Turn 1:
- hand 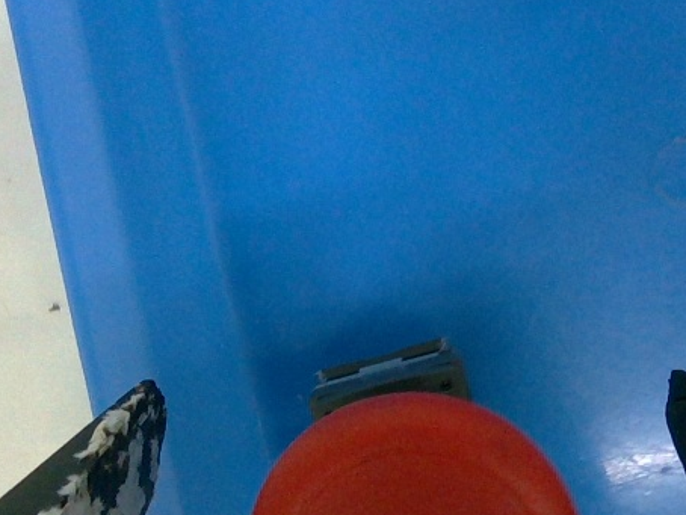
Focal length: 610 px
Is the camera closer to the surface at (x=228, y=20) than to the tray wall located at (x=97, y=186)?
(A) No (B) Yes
A
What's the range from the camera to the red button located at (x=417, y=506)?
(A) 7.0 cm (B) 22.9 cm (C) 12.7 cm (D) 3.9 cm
A
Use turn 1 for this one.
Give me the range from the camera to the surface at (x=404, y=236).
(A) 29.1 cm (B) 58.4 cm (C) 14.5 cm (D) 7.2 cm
C
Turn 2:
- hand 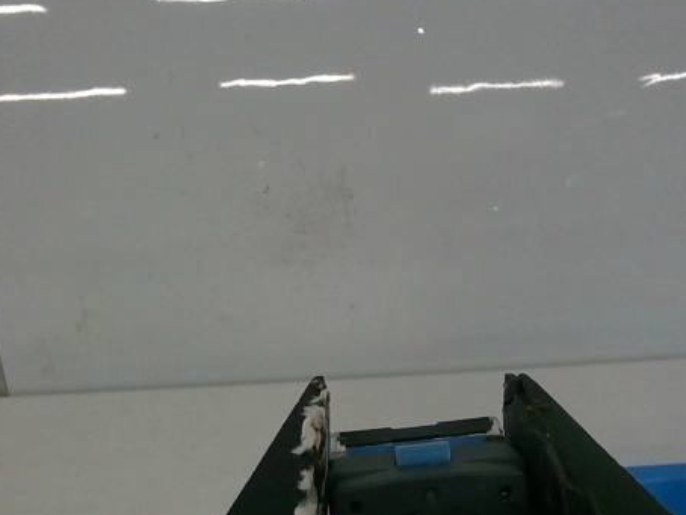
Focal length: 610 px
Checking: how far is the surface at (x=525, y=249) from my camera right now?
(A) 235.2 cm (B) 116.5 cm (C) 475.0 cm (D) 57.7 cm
D
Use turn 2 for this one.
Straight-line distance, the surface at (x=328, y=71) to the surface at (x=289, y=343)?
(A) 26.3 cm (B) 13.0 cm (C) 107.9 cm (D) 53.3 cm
A
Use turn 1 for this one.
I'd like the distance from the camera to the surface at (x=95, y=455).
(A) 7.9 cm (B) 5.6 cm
A
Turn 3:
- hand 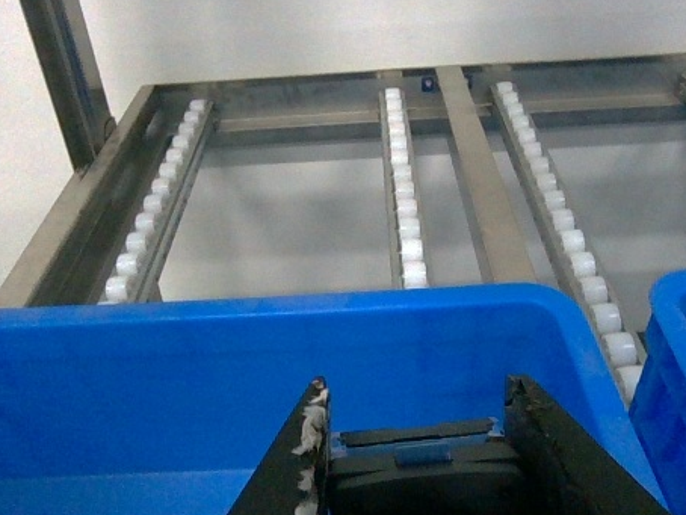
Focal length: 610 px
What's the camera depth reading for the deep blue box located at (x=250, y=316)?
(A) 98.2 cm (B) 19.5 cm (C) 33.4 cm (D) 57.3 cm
C
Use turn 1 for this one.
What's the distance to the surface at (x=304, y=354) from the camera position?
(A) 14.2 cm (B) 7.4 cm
A
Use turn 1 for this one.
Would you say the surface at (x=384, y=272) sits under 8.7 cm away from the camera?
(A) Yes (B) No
B
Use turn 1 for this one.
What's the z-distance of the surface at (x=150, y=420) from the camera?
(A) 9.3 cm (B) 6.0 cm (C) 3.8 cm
A
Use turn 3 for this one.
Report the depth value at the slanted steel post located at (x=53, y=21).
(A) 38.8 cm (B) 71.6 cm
B
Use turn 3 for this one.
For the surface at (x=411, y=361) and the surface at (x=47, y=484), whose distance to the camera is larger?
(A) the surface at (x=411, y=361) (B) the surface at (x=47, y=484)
B
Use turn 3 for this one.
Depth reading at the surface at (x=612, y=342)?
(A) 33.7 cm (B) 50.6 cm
B
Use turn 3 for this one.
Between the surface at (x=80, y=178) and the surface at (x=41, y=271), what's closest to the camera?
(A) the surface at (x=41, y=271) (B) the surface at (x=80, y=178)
A
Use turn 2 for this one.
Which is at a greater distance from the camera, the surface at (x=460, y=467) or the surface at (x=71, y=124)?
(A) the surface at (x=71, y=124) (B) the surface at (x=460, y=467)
A
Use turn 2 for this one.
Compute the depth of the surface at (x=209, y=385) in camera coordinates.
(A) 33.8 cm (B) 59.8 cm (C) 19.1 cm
B
